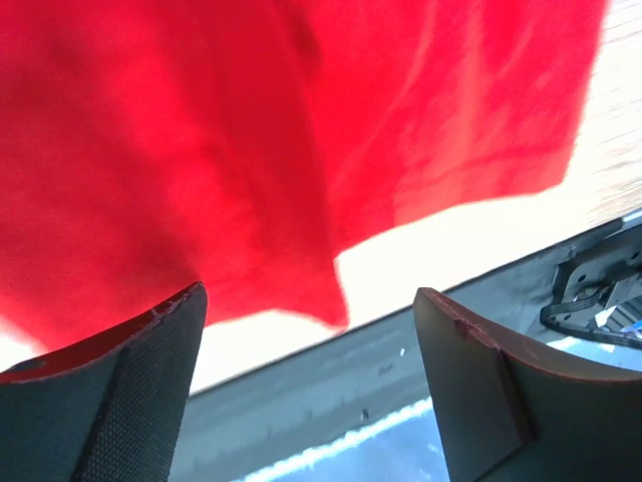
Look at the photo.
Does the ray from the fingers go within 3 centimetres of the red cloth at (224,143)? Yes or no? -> No.
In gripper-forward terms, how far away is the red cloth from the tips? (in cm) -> Approx. 2.7 centimetres.
